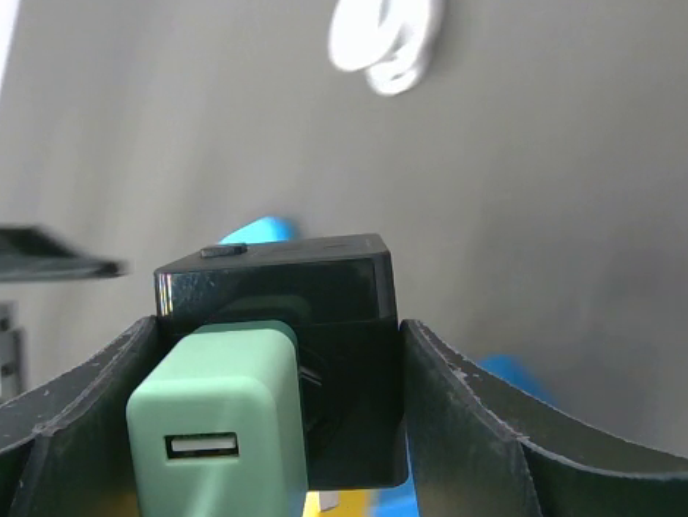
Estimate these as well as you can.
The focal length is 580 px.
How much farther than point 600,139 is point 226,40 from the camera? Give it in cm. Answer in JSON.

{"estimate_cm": 15.6}

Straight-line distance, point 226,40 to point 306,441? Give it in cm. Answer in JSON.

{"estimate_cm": 34.8}

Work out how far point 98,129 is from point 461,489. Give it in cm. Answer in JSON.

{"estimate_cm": 50.4}

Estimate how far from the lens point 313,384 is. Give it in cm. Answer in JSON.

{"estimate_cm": 13.7}

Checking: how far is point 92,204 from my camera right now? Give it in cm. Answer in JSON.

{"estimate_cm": 50.4}

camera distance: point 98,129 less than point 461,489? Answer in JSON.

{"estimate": false}

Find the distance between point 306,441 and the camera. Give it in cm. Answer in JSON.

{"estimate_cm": 13.5}

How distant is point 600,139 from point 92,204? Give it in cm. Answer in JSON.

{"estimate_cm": 42.1}

